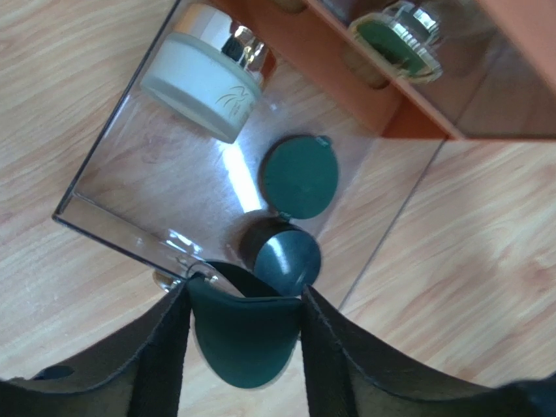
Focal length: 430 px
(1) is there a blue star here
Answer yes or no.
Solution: no
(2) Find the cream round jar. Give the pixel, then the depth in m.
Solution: (200, 74), 0.194 m
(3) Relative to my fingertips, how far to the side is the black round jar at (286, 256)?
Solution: 0.024 m right
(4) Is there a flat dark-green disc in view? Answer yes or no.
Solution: yes
